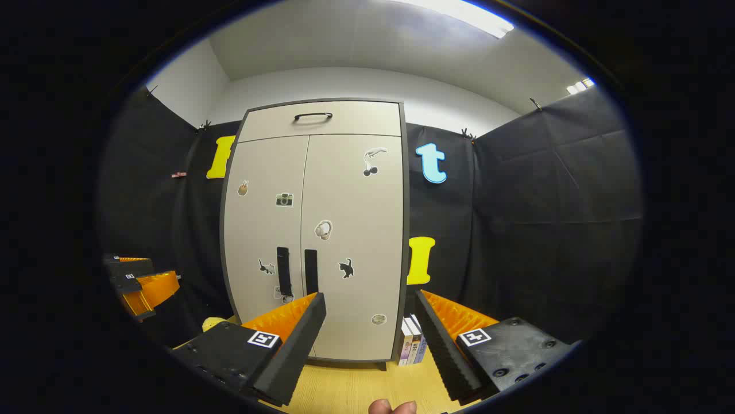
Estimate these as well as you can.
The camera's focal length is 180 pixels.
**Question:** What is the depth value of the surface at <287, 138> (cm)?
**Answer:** around 41.4 centimeters

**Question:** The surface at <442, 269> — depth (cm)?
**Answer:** around 87.0 centimeters

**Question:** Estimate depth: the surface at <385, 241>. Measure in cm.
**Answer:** around 42.4 centimeters

